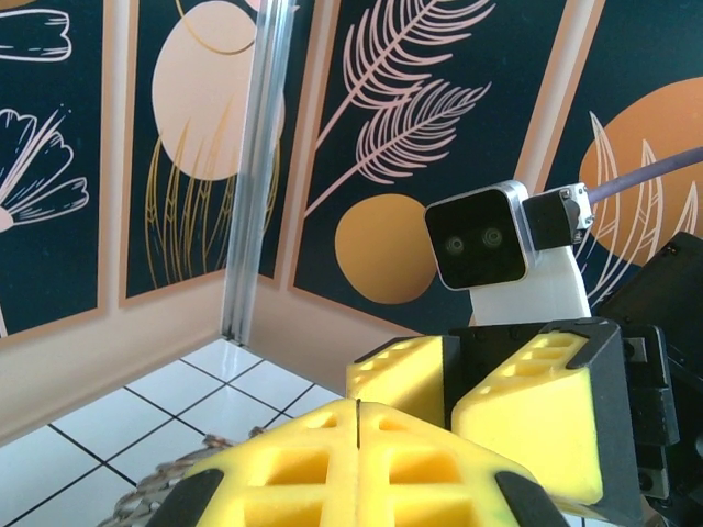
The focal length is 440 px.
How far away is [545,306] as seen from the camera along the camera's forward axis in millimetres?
186

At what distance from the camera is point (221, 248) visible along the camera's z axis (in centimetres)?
76.0

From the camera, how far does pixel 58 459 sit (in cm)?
46.6

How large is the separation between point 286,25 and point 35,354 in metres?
0.57

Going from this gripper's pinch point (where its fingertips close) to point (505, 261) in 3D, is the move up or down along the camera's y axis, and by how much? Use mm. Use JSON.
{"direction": "up", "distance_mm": 36}

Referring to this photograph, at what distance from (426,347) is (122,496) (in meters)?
0.41

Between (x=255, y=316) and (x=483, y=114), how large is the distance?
53.3 cm

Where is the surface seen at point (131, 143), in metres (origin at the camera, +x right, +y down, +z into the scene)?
(-0.271, -0.152, 0.536)

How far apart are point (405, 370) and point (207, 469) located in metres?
0.10

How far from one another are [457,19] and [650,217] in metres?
0.36

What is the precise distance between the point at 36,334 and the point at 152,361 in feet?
0.63

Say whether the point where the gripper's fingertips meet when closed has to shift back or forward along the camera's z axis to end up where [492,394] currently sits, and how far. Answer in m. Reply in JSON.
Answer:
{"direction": "forward", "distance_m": 0.018}

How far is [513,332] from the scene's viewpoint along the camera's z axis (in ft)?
0.59

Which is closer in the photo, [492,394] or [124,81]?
[492,394]

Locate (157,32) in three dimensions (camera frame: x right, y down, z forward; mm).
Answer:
(-232, -282, 520)

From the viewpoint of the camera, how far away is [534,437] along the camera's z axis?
0.11 meters

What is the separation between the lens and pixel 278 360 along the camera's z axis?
83.0 centimetres

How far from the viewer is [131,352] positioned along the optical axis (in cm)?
64.0

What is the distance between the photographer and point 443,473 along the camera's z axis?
0.07m

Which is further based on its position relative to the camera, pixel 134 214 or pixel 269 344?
pixel 269 344

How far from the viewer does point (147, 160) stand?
1.855 feet

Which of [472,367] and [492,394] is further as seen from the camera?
[472,367]

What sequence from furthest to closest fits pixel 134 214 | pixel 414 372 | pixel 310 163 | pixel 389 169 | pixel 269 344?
pixel 269 344
pixel 310 163
pixel 389 169
pixel 134 214
pixel 414 372

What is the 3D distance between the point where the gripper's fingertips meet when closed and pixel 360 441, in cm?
2.1

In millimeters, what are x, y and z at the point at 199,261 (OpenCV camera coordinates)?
(-248, -7, 719)

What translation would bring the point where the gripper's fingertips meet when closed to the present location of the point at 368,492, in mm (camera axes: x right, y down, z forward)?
(1, -3, -34)

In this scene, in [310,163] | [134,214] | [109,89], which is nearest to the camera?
[109,89]
